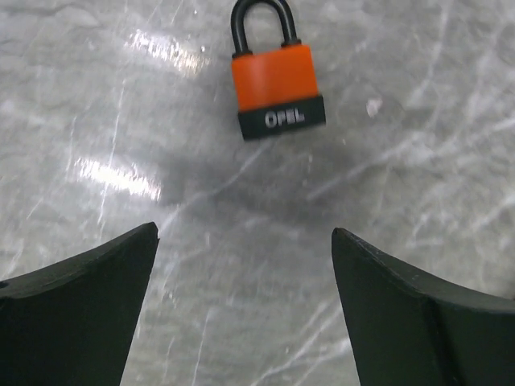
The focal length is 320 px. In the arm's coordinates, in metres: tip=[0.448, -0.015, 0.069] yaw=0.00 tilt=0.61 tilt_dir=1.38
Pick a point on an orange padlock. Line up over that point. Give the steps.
Orange padlock: pixel (277, 80)
Spot straight below the gripper: (237, 199)
Offset right in the image ≈ 0.019 m
Offset up in the image ≈ 0.071 m
Image right, in the arm's axes = (cos(yaw), sin(yaw)) = (cos(0.00), sin(0.00)) = (1.000, 0.000)
Image up, in the arm's axes = (-sin(yaw), cos(yaw)) = (0.000, 1.000)
Move = offset right × image right + offset up × image up = 0.019 × (1.000, 0.000) + 0.071 × (0.000, 1.000) = (0.019, 0.071) m
New position = tip + move = (0.448, -0.015) + (0.019, 0.071) = (0.467, 0.056) m
Length of the move = √(0.019² + 0.071²) = 0.073 m
Lined up already (within 0.02 m)? 0.073 ≥ 0.02, so no
